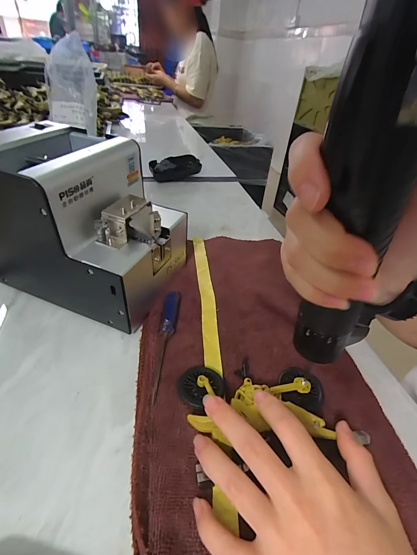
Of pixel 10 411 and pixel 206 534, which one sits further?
pixel 10 411

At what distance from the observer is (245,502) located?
0.500 ft

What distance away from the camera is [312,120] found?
191.0 cm

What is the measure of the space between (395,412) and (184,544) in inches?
7.93

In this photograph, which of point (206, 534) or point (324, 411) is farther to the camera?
point (324, 411)

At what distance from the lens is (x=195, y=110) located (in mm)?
1476

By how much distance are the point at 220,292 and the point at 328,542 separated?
221 millimetres

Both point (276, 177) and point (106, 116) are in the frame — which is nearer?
point (106, 116)

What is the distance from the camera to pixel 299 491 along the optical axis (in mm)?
153

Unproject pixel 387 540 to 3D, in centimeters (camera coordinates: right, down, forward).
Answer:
(9.5, 13.8, 14.4)

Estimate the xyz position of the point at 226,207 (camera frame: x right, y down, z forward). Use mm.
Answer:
(34, -132, 523)

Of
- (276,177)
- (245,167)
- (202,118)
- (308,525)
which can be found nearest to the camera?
(308,525)

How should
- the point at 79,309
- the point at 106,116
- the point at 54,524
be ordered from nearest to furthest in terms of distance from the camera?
the point at 54,524
the point at 79,309
the point at 106,116

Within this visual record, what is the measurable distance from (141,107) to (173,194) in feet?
3.494

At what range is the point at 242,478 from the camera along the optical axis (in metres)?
0.159

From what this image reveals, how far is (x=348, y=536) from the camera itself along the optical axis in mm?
139

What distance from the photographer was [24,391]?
230 mm

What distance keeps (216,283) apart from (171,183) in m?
0.334

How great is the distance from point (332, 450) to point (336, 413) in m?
0.035

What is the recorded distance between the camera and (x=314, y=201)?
0.393ft

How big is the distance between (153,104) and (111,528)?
154.3cm

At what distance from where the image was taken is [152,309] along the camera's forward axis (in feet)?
0.985

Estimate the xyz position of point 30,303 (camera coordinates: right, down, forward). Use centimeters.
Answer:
(-18.8, 2.7, 29.7)
